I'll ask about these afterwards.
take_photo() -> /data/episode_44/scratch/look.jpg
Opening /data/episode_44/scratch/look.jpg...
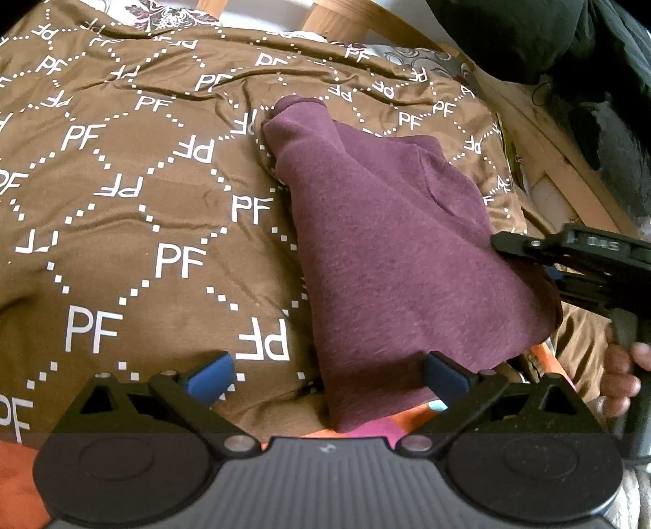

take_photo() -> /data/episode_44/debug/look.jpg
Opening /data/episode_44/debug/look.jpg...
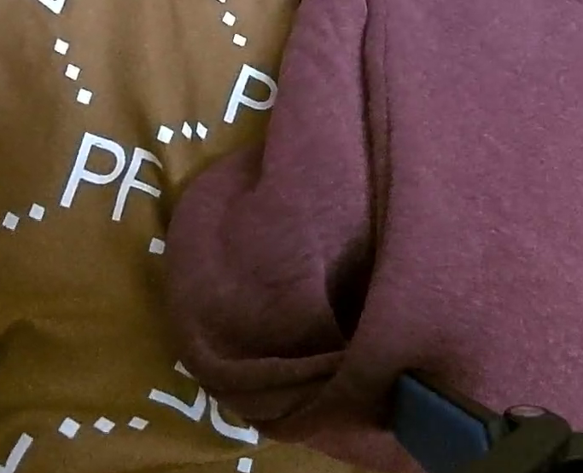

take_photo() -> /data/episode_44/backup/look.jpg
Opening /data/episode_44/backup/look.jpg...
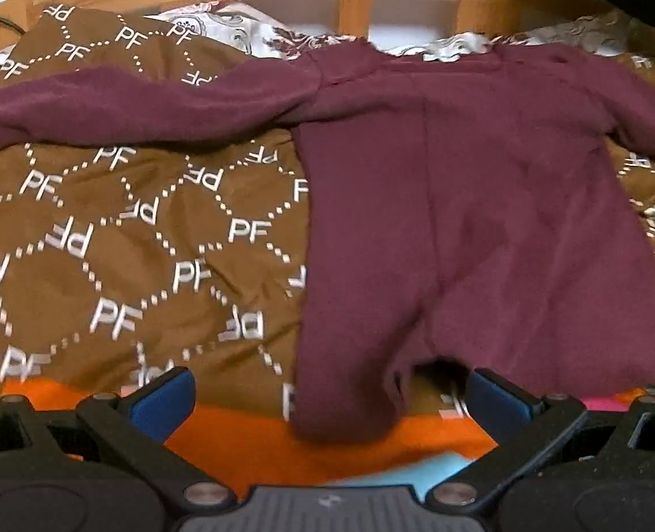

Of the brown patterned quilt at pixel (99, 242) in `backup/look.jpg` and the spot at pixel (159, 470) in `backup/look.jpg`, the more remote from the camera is the brown patterned quilt at pixel (99, 242) in `backup/look.jpg`.
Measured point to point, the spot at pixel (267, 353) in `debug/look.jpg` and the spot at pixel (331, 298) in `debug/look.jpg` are 22 mm apart.
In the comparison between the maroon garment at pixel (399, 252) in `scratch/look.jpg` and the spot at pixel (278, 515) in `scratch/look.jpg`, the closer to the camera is the spot at pixel (278, 515) in `scratch/look.jpg`.
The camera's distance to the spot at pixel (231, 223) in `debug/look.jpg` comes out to 172 mm.
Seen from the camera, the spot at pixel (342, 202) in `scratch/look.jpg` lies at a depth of 173 mm.
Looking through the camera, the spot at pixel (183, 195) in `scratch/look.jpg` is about 193 mm away.
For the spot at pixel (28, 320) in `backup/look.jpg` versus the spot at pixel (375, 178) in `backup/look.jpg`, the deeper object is the spot at pixel (375, 178) in `backup/look.jpg`.
